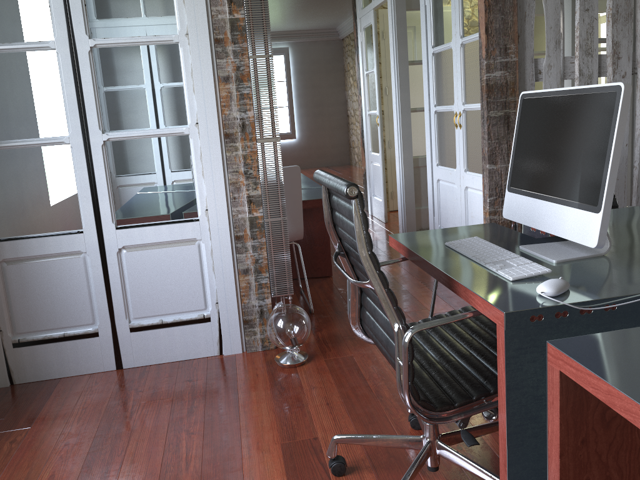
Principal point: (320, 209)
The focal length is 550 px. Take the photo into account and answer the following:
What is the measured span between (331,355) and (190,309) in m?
0.76

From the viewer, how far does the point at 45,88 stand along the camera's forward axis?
2.55m

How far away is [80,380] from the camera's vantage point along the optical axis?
271 centimetres

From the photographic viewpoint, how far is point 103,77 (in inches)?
102

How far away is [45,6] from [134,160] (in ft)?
2.57

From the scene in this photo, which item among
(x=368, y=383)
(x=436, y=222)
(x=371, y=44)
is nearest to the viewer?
(x=368, y=383)

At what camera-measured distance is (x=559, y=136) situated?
159 cm

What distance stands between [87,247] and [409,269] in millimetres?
2338

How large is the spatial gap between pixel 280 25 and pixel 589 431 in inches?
430

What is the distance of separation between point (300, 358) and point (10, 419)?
4.26 ft

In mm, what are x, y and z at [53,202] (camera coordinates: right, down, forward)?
(-1270, -30, 2636)

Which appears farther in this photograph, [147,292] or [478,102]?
[478,102]

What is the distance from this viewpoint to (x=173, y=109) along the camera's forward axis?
2666 mm

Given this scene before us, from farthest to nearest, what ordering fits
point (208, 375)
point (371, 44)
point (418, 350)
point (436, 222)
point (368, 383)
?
point (371, 44) → point (436, 222) → point (208, 375) → point (368, 383) → point (418, 350)

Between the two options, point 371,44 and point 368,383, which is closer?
point 368,383

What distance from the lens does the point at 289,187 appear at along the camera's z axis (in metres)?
3.16

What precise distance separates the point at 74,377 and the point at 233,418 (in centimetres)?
100

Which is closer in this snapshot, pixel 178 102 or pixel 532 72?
pixel 178 102

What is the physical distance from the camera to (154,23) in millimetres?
2591

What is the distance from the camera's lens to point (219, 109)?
2690 mm

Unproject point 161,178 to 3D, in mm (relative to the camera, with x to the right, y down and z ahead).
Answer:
(-775, -150, 2705)

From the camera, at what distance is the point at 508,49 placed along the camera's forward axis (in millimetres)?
2779

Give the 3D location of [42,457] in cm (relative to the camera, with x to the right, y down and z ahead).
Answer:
(-105, 94, 209)
